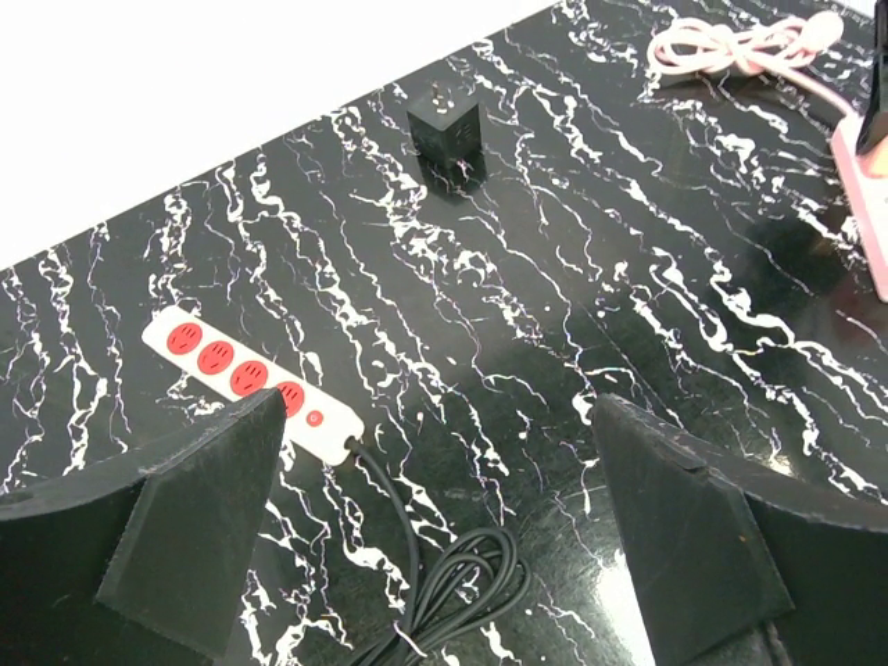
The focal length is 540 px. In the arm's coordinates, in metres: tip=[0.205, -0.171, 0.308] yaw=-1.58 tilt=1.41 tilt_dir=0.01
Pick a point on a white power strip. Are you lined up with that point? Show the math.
White power strip: pixel (322, 423)
Where the gripper would land if lowered straight down: (500, 564)
Error right in the image ≈ -0.142 m
Error up in the image ≈ 0.111 m
Image right, in the arm's axes = (cos(yaw), sin(yaw)) = (cos(-1.58), sin(-1.58)) = (-0.009, -1.000)
Image up, in the arm's axes = (-sin(yaw), cos(yaw)) = (1.000, -0.009)
Move = error right × image right + error up × image up = -0.142 × (-0.009, -1.000) + 0.111 × (1.000, -0.009) = (0.112, 0.141) m
Target = tip + move = (0.205, -0.171) + (0.112, 0.141) = (0.317, -0.030) m
Distance to move = √(0.112² + 0.141²) = 0.180 m
Lined up (within 0.02 m)? 0.180 ≥ 0.02, so no
